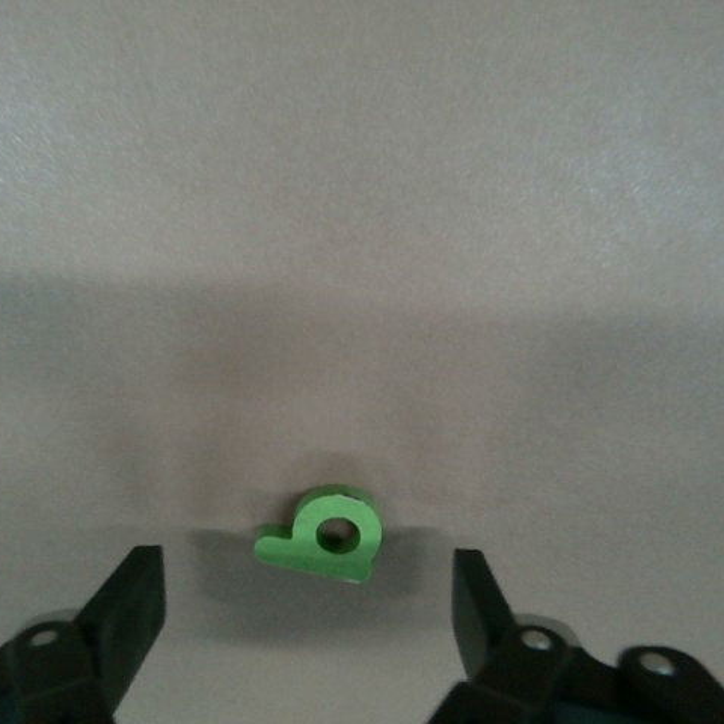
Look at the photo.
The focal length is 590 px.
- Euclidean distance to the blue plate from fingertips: Not found
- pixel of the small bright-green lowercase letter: <326, 537>
